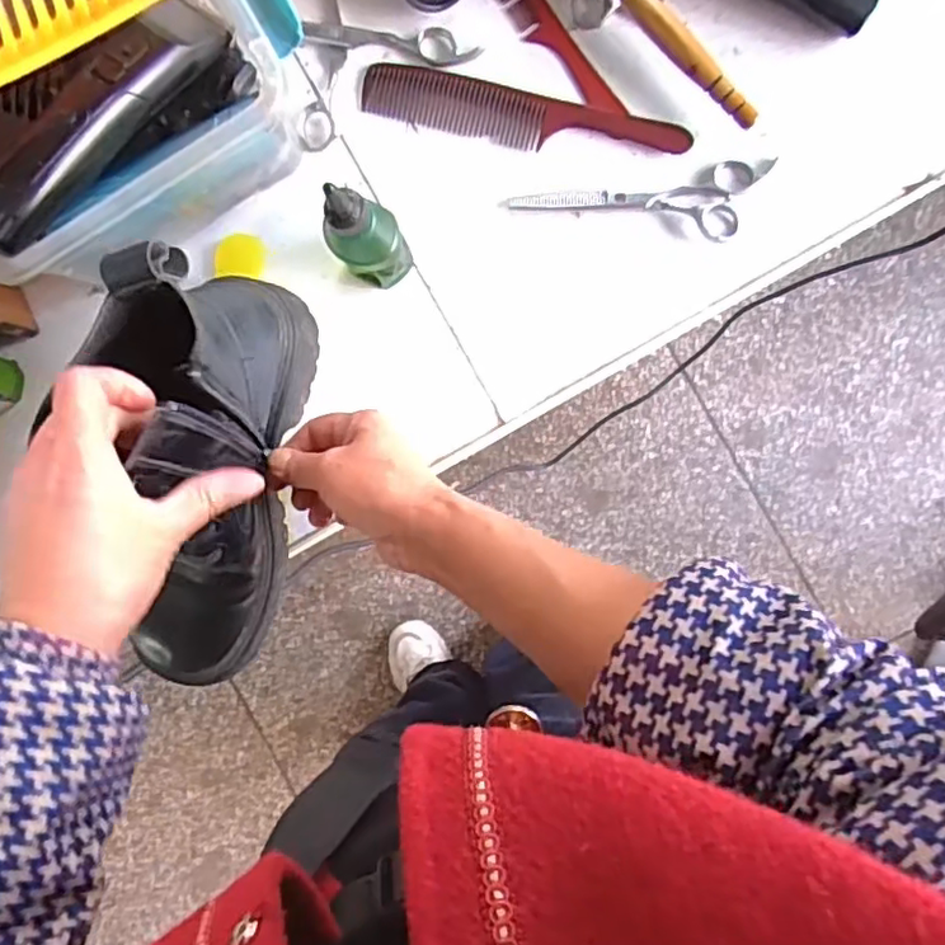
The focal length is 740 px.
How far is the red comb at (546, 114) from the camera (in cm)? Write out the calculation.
Edge pixels: (362, 76), (689, 150)
True size across the line of sight ~ 21.3 cm
Apparent size = sqrt((689 - 362)**2 + (150 - 76)**2) = 335 px
Distance from the camera = focal length * true size / apparent size = 740 * 21.3 / 335 = 47.1 cm
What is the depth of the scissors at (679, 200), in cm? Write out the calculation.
Edge pixels: (499, 205), (777, 157)
True size across the line of sight ~ 17.6 cm
Apparent size = sqrt((777 - 499)**2 + (205 - 157)**2) = 282 px
Distance from the camera = focal length * true size / apparent size = 740 * 17.6 / 282 = 46.2 cm
